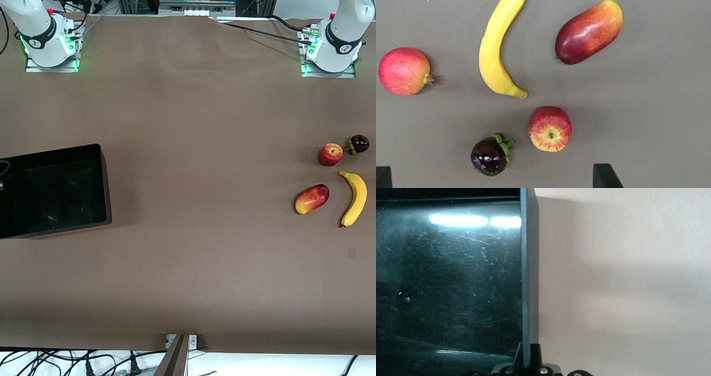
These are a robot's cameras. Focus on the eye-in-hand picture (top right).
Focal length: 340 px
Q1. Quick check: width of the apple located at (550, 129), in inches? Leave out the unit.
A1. 2.6

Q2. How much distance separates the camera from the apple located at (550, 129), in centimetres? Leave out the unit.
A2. 51.6

